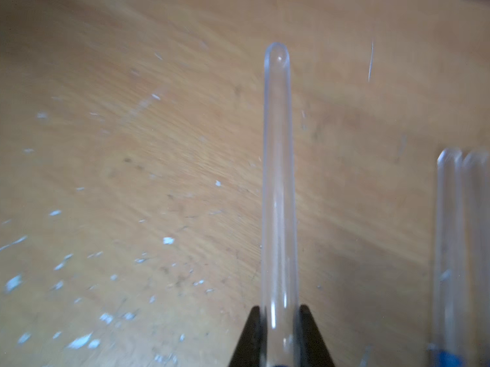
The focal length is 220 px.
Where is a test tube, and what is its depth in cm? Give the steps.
Pixel: (448, 290)
Opposite edges: (434, 268), (465, 269)
Span in pixels = √((465 − 434)² + (269 − 268)²) = 31 px
Real span ≈ 2.1 cm
Distance from the camera = focal length × real span ÷ span in pixels = 220 × 2.1 ÷ 31 = 14.9 cm
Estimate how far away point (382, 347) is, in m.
0.140
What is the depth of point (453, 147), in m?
0.186
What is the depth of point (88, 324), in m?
0.153
